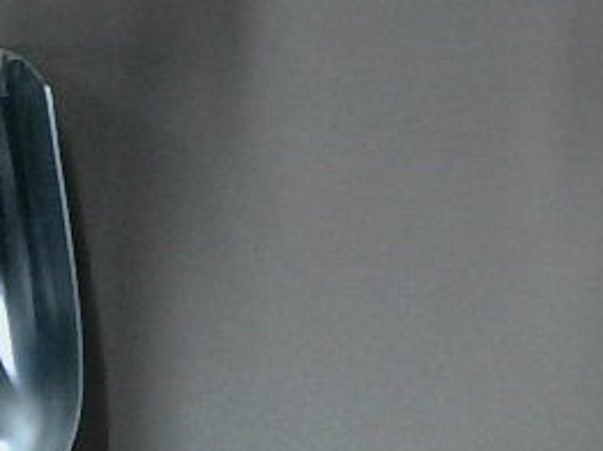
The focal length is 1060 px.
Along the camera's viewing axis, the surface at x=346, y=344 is 0.330 meters out.
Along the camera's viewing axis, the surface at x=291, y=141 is 0.327 meters out.
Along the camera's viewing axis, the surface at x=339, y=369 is 0.330 meters out.
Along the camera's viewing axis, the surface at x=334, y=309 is 0.329 meters out.
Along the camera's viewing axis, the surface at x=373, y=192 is 0.327 meters out.
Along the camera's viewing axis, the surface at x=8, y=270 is 0.307 meters out.
